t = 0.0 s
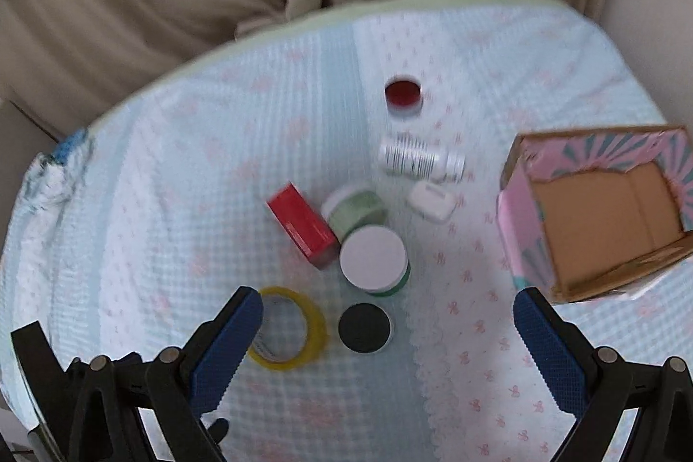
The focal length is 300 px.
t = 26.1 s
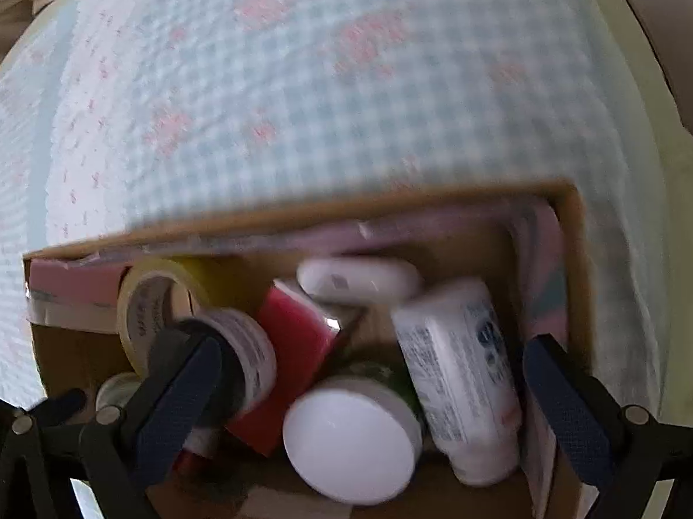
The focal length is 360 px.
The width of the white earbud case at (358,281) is 2.4 centimeters.
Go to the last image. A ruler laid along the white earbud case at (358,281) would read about 6.3 centimeters.
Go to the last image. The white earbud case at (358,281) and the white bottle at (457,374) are 6.3 centimeters apart.
